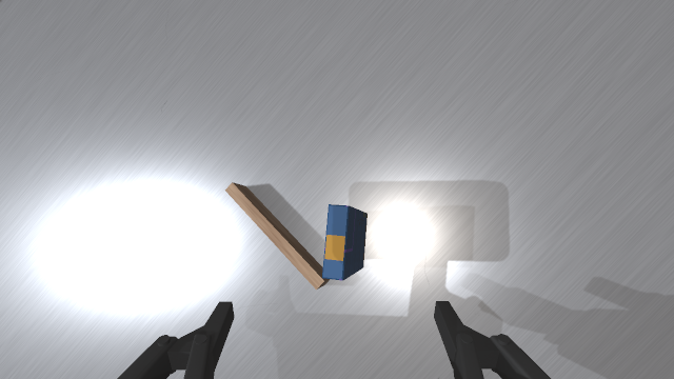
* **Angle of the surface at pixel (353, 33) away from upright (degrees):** 90
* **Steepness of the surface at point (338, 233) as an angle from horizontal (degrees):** 0
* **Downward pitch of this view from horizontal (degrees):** 75
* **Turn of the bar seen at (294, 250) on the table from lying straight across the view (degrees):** 44
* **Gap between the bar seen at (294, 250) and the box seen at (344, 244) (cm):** 1.6
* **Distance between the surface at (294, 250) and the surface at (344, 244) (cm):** 7.5
